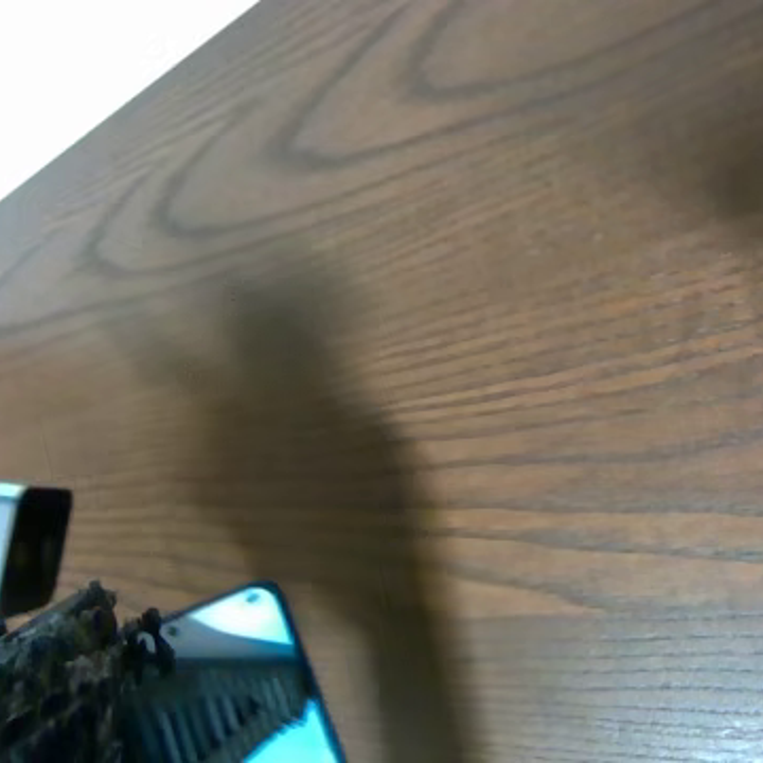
How far must I translate sideways so my jaws align with the phone?
=> left 6.8 centimetres
How far into the scene is the phone, counting from the camera?
=> roughly 22.1 centimetres
